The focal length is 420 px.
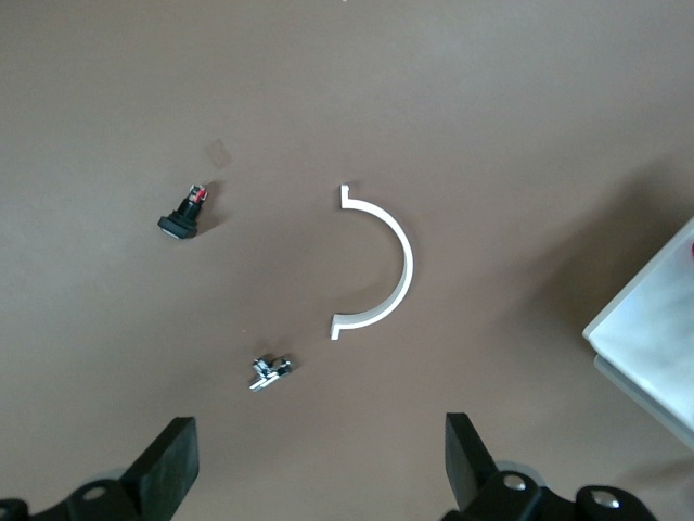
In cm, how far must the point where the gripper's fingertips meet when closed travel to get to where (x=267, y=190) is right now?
37.4

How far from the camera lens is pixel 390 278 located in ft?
1.74

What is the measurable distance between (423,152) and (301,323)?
0.26m

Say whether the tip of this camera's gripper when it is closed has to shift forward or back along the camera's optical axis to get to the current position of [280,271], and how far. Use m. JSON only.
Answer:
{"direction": "forward", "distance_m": 0.360}

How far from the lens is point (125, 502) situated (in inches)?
3.95

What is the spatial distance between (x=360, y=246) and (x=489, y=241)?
6.31 inches

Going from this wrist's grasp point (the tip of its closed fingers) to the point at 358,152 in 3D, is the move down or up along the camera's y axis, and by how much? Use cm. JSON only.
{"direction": "up", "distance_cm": 19.2}

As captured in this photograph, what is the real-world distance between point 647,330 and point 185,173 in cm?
60.9

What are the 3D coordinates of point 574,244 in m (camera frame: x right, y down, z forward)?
(0.281, -0.026, 0.525)

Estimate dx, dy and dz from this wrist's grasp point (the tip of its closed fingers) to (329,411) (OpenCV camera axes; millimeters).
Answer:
(-19, 142, 421)

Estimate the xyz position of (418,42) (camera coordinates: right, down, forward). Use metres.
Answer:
(0.074, -0.242, 0.454)

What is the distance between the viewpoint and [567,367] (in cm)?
57.5

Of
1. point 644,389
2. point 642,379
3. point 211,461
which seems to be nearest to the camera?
point 644,389

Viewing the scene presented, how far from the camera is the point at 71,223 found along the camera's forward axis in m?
0.50

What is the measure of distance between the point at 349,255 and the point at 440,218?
0.393 feet

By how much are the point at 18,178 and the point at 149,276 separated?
7.10 inches

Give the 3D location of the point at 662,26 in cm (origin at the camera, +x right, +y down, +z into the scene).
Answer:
(33.9, -26.0, 45.5)

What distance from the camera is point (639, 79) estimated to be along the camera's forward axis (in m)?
0.47

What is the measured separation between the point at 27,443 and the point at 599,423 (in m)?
0.81

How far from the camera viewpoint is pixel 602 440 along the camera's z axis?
0.61m

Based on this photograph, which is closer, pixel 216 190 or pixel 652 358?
pixel 216 190

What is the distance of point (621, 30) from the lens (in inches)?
17.94

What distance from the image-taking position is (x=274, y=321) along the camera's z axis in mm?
544

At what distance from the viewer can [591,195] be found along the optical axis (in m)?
0.51

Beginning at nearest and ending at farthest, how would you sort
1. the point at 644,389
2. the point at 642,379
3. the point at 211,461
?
the point at 644,389, the point at 642,379, the point at 211,461

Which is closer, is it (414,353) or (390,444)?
(414,353)

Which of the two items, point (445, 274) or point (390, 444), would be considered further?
point (390, 444)
